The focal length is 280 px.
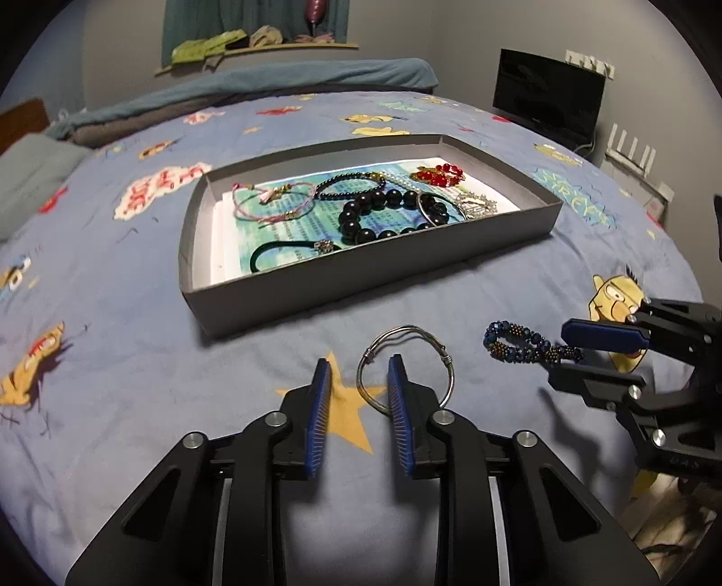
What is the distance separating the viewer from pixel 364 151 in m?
0.288

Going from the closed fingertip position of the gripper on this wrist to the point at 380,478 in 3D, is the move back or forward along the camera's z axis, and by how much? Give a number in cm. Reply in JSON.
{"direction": "back", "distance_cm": 3.1}

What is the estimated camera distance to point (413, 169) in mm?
295

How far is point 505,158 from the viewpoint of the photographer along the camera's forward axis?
37.6cm

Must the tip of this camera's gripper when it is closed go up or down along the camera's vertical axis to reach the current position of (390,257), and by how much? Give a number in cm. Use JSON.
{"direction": "up", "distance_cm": 5.6}

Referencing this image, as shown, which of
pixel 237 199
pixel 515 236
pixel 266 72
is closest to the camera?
pixel 515 236

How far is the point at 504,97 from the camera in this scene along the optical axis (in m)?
1.218

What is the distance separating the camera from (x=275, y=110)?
24.64 inches

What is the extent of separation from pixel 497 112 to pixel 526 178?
1738 mm

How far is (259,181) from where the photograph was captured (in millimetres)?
260

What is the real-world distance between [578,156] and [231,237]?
88.2 centimetres

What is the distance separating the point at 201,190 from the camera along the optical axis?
217 mm

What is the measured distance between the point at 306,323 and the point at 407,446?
0.287 ft

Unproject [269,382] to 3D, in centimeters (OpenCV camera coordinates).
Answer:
(-4.4, 4.0, 12.2)

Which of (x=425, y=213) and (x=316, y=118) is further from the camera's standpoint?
(x=316, y=118)

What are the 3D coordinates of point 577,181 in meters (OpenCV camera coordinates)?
(0.393, -0.212, 0.358)

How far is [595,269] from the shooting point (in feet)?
0.597

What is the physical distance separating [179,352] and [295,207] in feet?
0.507

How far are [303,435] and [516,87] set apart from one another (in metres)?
1.899

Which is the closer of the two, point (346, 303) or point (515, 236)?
point (346, 303)

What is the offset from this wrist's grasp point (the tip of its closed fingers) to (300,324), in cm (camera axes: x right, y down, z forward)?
(-3.2, -2.1, 1.3)

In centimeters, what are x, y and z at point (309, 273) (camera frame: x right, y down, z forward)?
(-2.5, -1.2, 13.2)

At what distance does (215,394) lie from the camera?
11.6cm

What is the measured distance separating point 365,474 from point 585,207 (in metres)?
0.430

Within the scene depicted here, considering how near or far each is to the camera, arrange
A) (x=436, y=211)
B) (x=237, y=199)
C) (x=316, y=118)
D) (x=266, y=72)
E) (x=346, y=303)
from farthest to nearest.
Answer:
(x=266, y=72), (x=316, y=118), (x=237, y=199), (x=436, y=211), (x=346, y=303)

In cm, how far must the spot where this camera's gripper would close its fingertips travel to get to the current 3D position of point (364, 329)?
2.3

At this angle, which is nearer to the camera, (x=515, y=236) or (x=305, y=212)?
(x=515, y=236)
